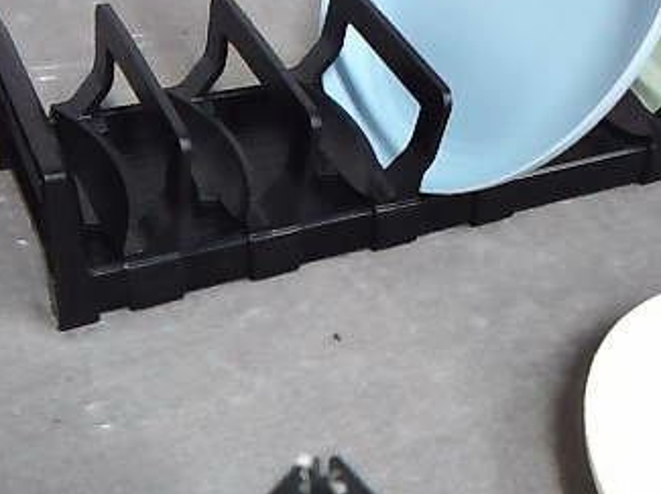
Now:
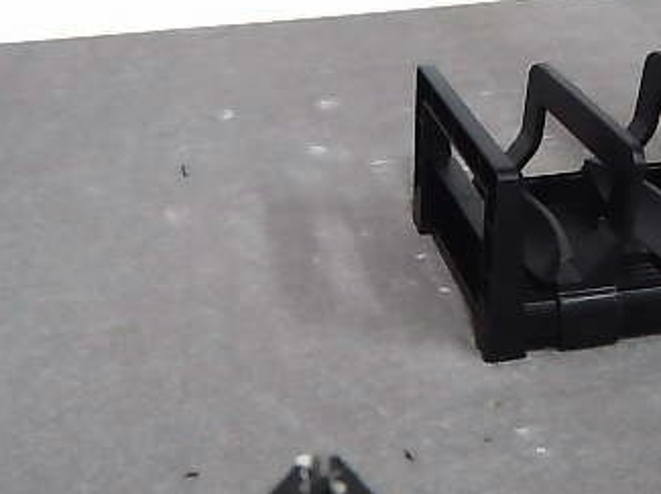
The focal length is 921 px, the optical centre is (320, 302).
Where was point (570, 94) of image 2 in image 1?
[128, 50]
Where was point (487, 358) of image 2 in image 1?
[61, 326]
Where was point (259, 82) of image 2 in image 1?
out of view
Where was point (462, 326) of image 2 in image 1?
[39, 288]
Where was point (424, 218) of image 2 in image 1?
[0, 155]
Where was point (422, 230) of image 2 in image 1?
[0, 165]
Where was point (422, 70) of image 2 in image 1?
out of view
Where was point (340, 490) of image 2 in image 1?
on the gripper
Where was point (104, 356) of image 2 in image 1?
out of view
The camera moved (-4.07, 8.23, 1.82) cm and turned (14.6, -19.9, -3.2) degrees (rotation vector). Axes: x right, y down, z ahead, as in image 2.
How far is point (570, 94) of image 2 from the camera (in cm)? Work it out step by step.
Same point in image 1: (128, 50)
Lens distortion: small
Without the rotation = (128, 50) rotated by (-14.6, 19.9, 3.2) degrees = (461, 293)
Parallax in y = 293 - 94 = 199 px
Pixels from centre = 293 - 302 = -9 px
Depth = (focal length * move down - pixels from centre * move ahead) / parallax = (921 * 8.23 - (-9) * 1.82) / 199 = (7579.83 - (-16.38)) / 199 = 7596.21 / 199 = 38.2 cm
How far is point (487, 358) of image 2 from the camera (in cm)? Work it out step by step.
Same point in image 1: (61, 326)
Lens distortion: small
Without the rotation = (61, 326) rotated by (-14.6, 19.9, 3.2) degrees = (378, 559)
Parallax in y = 559 - 358 = 201 px
Pixels from centre = 559 - 302 = 257 px
Depth = (focal length * move down - pixels from centre * move ahead) / parallax = (921 * 8.23 - 257 * 1.82) / 201 = (7579.83 - 467.74) / 201 = 7112.09 / 201 = 35.4 cm
